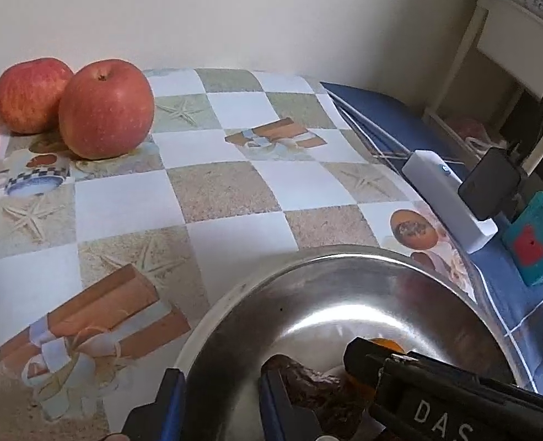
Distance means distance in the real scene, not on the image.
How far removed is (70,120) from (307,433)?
0.778 ft

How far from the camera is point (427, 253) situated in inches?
9.95

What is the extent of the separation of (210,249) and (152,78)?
0.793 ft

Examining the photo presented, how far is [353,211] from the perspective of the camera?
0.25 m

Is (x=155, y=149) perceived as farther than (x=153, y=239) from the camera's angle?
Yes

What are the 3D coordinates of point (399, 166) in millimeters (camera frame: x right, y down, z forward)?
(143, -64, 356)

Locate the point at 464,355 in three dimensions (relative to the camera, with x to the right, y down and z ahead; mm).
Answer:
(137, 83, 192)

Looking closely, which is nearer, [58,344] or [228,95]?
[58,344]

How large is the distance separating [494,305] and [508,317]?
19mm

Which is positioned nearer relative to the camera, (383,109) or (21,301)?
(21,301)

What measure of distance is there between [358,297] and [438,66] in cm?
52.3

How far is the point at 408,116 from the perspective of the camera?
48.6cm

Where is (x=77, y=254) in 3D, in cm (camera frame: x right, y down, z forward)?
(-10.9, 1.6, 16.9)

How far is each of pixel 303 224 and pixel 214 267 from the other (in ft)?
0.23

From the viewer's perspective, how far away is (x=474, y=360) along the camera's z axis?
18.9cm

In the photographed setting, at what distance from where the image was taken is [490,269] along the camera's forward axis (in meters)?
0.28

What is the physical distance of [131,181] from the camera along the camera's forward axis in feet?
0.73

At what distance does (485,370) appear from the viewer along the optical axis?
0.18 meters

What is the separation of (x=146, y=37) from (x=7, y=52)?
0.514 feet

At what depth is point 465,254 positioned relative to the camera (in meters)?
0.27

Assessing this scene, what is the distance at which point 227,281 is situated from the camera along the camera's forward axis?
0.19m

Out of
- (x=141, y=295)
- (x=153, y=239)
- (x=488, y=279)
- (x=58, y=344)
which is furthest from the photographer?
(x=488, y=279)

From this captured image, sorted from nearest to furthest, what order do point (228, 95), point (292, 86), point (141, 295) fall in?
point (141, 295) → point (228, 95) → point (292, 86)
